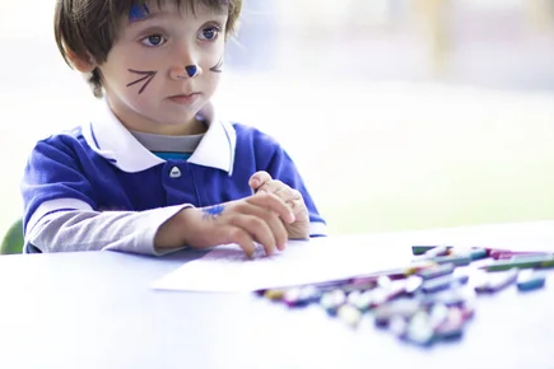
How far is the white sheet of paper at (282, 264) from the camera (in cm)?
171.4
